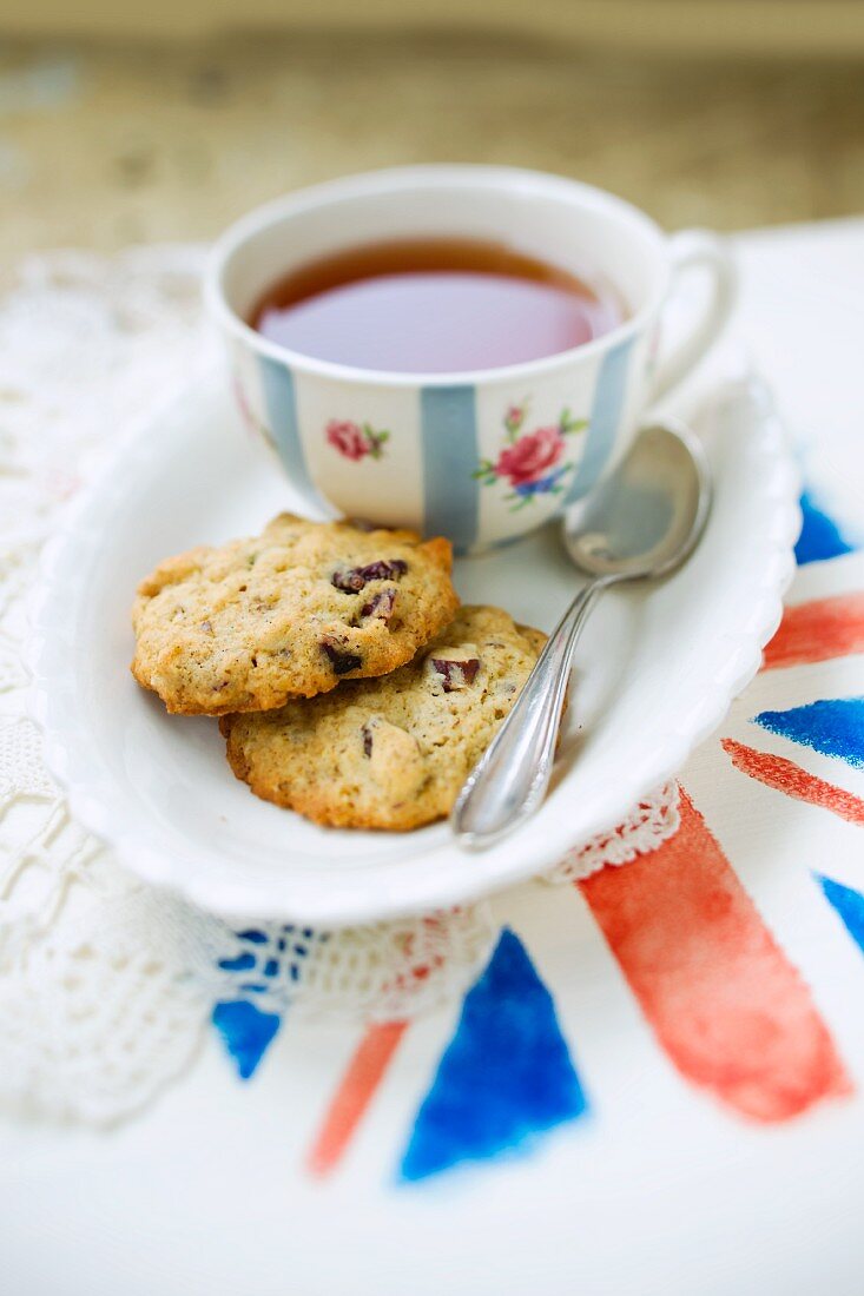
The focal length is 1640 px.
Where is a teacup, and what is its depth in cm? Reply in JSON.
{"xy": [479, 415], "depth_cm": 37.7}
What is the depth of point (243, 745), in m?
0.354
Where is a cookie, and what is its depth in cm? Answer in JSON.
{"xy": [288, 614], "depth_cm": 35.3}
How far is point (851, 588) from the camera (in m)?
0.411
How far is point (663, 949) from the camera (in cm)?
32.9
